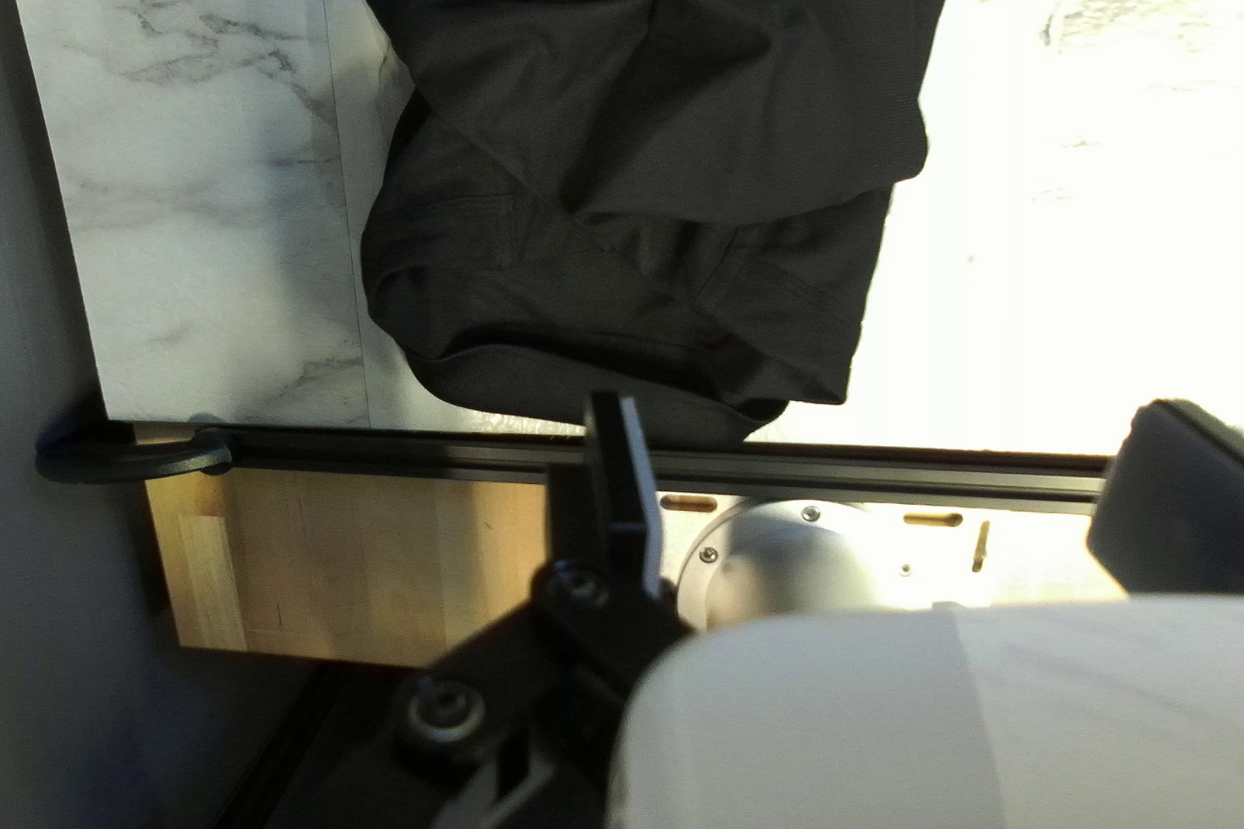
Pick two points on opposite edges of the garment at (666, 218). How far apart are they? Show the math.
Real size ≈ 21.4 cm
Opposite edges: (369, 218), (883, 218)
Size in the image = 883 - 369 = 514 px
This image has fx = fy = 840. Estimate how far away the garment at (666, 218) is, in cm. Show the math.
Distance from the camera = focal length × real size / size in the image = 840 × 21.4 / 514 = 35.0 cm
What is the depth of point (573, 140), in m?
0.354
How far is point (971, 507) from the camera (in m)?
0.402
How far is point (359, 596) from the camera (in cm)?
50.9
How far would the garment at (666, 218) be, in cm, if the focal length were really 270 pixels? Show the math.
Distance from the camera = focal length × real size / size in the image = 270 × 21.4 / 514 = 11.2 cm
